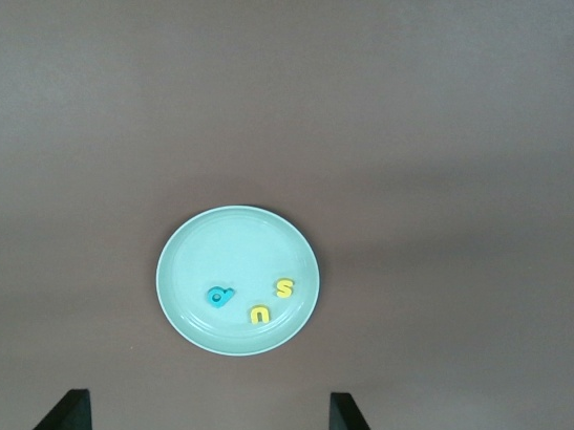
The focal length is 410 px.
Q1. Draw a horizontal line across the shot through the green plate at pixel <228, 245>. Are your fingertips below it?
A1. Yes.

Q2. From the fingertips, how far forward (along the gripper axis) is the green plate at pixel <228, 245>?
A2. I'd say 13.4 inches.

